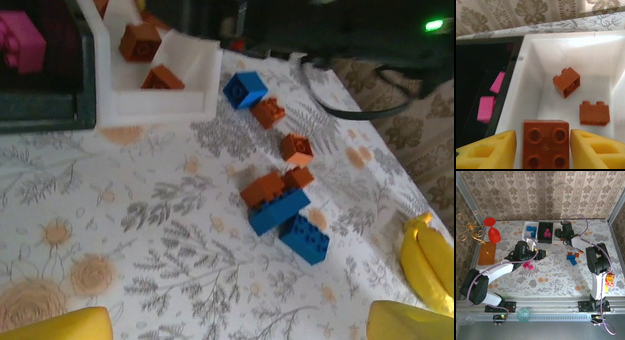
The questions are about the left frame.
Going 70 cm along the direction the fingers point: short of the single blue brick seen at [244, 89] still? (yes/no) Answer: no
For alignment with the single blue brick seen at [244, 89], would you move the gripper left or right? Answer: Right, no doubt.
